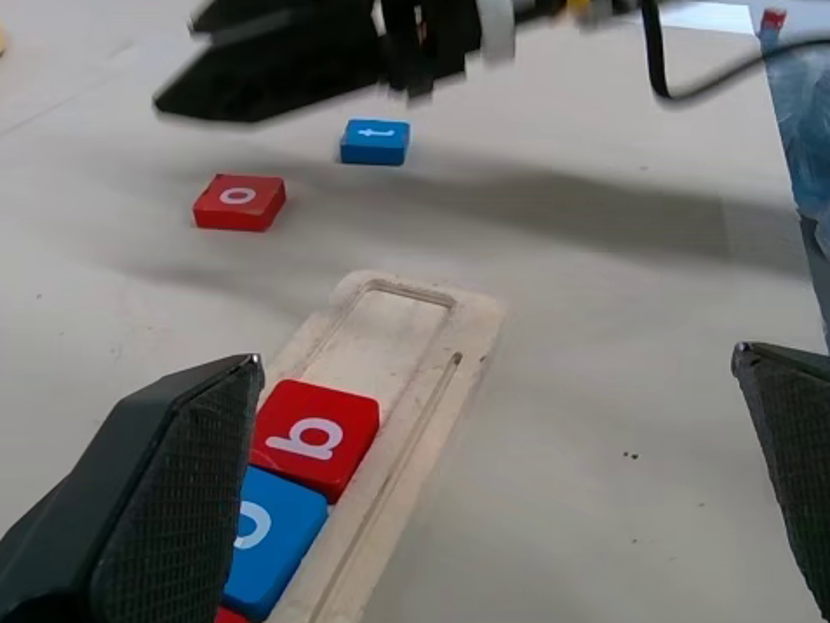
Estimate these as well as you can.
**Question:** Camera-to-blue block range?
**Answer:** 0.329m

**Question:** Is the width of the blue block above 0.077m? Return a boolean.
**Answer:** False

